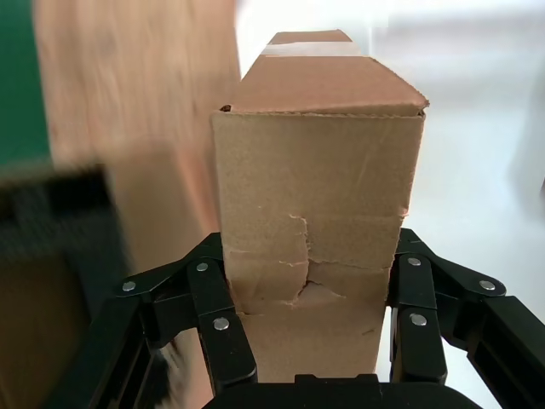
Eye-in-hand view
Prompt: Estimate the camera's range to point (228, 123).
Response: 9.4 centimetres

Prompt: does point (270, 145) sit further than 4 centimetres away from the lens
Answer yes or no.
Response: Yes

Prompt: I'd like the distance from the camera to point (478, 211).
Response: 43.3 centimetres

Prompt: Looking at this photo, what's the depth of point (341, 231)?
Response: 10.8 centimetres

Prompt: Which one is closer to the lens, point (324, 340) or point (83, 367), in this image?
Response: Point (83, 367)

